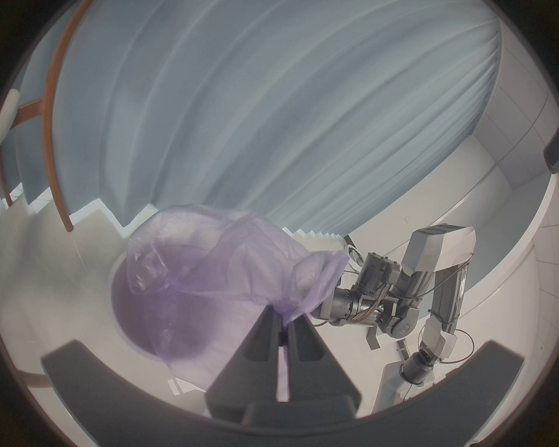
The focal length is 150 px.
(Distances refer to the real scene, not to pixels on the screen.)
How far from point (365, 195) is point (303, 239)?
2.008 feet

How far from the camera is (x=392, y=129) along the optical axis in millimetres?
533

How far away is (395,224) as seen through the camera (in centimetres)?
169.1

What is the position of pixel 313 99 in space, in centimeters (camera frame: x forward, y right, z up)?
(33.8, 9.1, 34.6)

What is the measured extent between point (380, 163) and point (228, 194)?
0.855m

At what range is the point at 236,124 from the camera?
30.9cm

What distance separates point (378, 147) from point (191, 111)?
2.592 ft

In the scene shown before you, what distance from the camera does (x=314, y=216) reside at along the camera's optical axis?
41.90 inches

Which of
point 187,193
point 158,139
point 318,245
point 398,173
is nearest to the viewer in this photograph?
point 158,139

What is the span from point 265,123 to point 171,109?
25.2cm

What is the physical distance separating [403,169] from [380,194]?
0.307m

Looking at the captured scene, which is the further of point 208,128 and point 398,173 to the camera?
point 398,173

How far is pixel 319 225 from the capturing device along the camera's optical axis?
1259 millimetres

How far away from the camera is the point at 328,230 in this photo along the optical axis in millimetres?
1503

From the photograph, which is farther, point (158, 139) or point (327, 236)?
point (327, 236)

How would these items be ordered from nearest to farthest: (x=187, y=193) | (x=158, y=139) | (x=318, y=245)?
1. (x=158, y=139)
2. (x=187, y=193)
3. (x=318, y=245)

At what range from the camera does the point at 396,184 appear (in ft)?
3.794

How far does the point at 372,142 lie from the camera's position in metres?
0.577

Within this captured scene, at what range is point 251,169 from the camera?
49.8 cm

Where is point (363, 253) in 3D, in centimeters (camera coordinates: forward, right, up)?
(195.3, 118.0, -42.5)

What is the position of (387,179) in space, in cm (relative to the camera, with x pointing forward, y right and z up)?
(97.2, 81.1, 34.0)

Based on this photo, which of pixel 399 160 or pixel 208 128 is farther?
pixel 399 160

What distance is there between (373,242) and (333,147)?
1.798m
